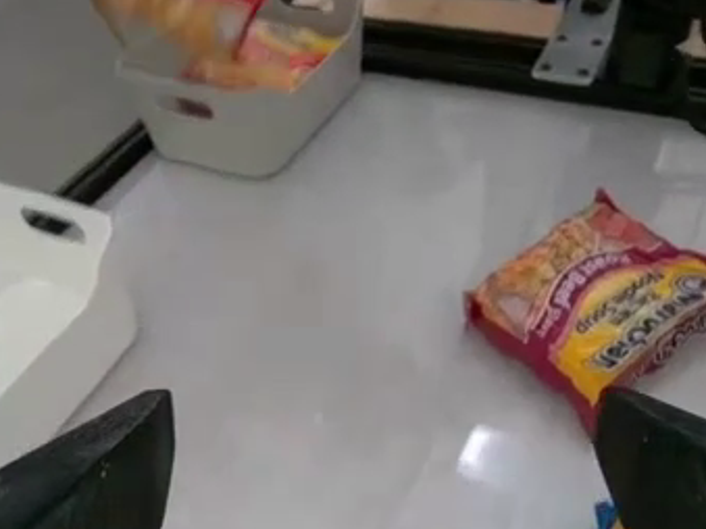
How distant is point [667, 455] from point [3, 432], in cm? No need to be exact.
33
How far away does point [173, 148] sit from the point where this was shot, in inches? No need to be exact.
22
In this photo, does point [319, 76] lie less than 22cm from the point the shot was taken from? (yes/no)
no
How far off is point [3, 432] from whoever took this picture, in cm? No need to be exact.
33
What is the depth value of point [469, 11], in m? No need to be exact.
0.68
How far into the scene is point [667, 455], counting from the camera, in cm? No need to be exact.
9
